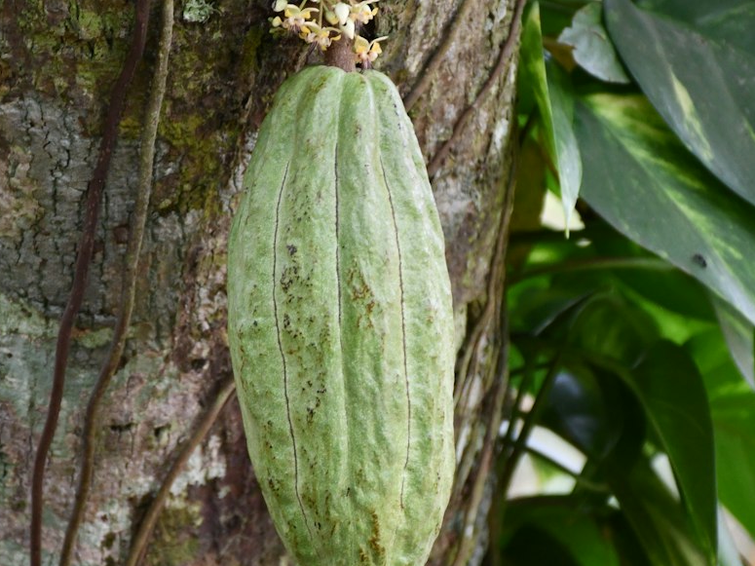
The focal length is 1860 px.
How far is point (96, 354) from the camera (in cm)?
61.0
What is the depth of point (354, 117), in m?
0.536
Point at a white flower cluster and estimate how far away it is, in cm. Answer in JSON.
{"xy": [324, 2], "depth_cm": 56.3}
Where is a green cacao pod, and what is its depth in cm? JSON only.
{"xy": [345, 352], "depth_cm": 52.7}
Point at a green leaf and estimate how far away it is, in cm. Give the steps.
Position in the image: (683, 433)
Opposite edges: (660, 340), (715, 562)
Span in the image = sqrt((715 - 660)^2 + (562 - 340)^2) = 229 px
Actual span: about 9.2 cm
Depth = focal length * actual span / span in the image = 1860 * 9.2 / 229 = 74.7 cm
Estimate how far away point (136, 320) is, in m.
0.606
